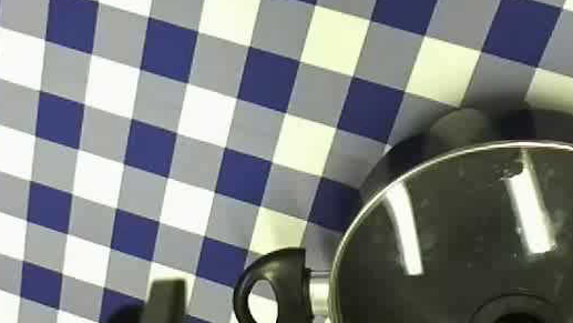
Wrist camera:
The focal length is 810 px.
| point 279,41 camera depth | 61.7 centimetres |
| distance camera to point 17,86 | 67.8 centimetres |
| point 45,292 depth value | 76.3 centimetres |
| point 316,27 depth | 60.8 centimetres |
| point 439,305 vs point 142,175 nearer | point 439,305 |
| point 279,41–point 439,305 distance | 22.6 centimetres |
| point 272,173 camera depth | 66.3 centimetres |
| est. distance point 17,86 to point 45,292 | 20.6 centimetres |
